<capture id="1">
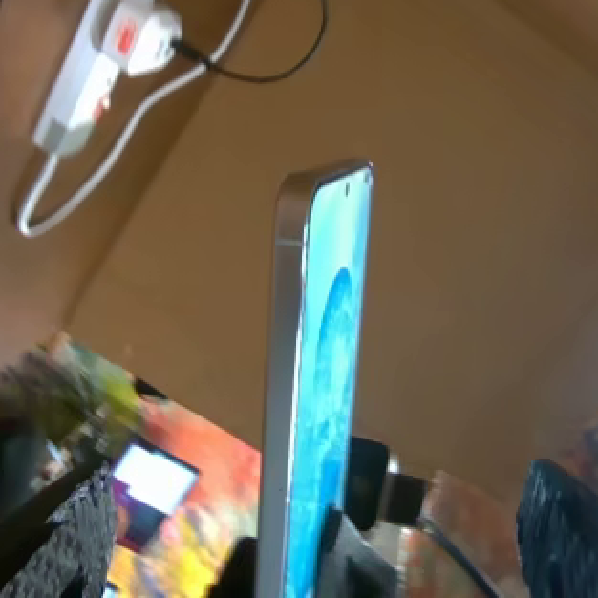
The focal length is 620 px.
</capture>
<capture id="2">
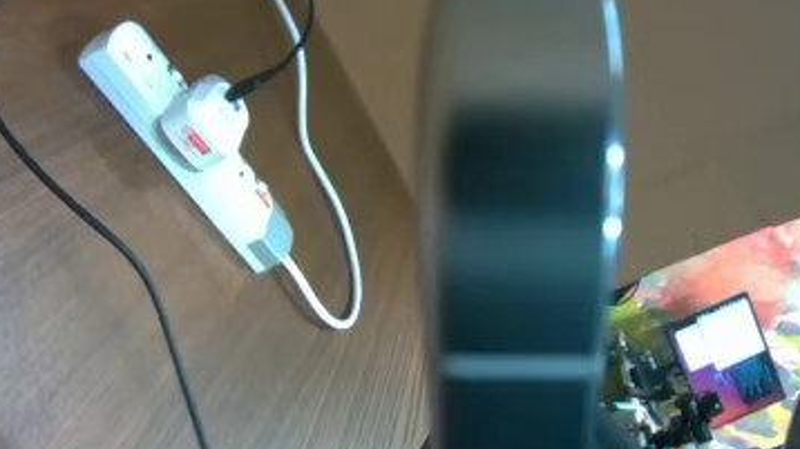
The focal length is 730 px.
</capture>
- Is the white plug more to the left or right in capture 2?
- Left.
